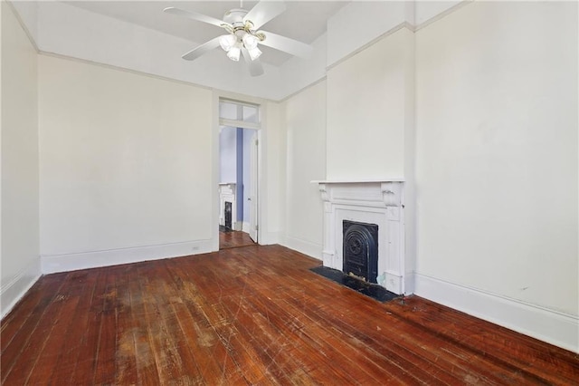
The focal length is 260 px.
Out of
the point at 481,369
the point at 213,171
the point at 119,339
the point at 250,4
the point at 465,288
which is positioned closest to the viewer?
the point at 481,369

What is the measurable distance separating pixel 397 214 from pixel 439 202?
399 mm

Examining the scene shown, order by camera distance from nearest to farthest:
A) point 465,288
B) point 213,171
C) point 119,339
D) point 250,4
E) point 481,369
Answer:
point 481,369 → point 119,339 → point 465,288 → point 250,4 → point 213,171

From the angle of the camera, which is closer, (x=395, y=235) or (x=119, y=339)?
(x=119, y=339)

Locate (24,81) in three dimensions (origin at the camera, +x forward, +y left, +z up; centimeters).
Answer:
(282, 288, 121)

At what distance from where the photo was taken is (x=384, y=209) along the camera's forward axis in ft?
9.30

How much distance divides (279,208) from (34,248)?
11.4 feet

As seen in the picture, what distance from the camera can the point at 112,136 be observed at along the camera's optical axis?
3.63 m

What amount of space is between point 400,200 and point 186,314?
2.30 m

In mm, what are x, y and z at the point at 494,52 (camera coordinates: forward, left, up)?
(2154, -1701, 1168)

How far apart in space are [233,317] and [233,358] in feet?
1.76

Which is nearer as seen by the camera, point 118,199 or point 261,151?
point 118,199

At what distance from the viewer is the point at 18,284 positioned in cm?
255

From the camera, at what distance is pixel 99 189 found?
3.55m

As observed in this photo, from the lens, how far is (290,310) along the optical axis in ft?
7.65

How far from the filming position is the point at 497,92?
214 centimetres

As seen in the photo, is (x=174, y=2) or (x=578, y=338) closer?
(x=578, y=338)

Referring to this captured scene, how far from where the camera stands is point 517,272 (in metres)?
2.04

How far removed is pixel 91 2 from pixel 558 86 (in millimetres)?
4913

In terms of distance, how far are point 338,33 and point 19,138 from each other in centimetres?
384

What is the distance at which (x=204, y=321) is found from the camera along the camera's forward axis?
2141mm

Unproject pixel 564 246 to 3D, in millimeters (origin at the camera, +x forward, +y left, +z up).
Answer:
(1819, -1925, -371)

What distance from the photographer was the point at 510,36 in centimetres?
206
